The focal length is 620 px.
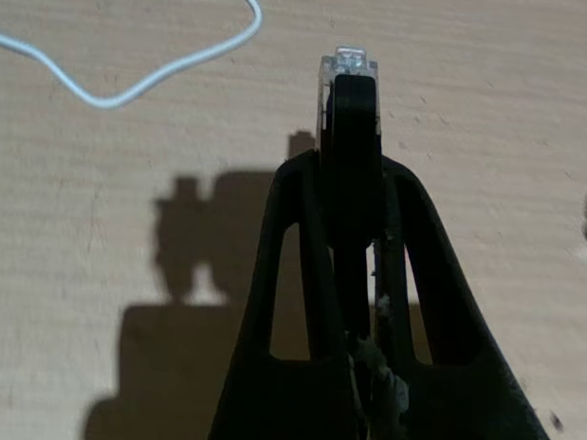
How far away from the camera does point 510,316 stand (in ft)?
0.803

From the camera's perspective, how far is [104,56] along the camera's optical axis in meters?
0.261

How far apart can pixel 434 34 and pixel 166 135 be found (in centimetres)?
13.2

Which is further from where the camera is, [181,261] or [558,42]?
[558,42]

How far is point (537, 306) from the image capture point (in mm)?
248

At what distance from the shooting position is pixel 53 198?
0.239 m

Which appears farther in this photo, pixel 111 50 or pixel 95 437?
pixel 111 50

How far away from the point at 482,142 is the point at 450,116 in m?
0.018

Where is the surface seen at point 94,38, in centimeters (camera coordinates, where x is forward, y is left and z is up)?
(26.3, 8.7, 7.9)

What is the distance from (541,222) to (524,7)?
0.109 meters

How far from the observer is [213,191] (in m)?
0.244

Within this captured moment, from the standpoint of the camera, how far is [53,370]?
219 millimetres

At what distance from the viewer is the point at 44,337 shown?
0.730ft

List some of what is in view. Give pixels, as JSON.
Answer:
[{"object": "connector", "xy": [349, 61]}]

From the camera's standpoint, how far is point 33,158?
0.243m

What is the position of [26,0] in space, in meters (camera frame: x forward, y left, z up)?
(0.268, 0.120, 0.098)

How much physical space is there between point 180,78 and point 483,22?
0.145 m

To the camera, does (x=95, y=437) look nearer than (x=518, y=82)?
Yes
